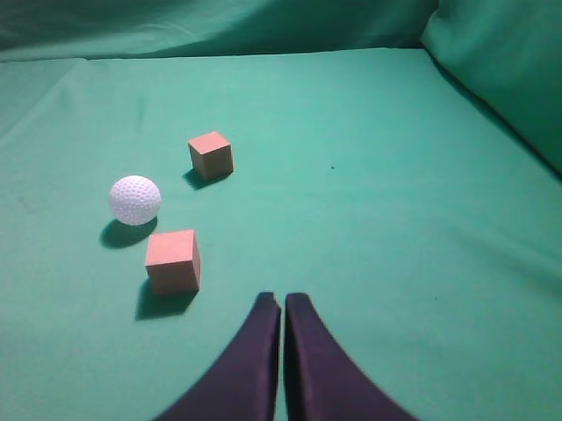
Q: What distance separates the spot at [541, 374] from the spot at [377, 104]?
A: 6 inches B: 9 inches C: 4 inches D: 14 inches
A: D
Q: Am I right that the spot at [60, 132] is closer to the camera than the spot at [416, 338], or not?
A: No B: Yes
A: A
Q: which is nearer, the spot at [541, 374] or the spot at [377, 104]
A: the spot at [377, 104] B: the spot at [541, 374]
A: B
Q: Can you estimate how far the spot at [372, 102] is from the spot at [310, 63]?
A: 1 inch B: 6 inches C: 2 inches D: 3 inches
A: B
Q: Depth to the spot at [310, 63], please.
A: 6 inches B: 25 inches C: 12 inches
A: B
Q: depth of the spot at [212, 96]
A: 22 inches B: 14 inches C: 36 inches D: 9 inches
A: A
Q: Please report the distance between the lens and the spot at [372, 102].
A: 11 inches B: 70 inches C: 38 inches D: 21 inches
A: D
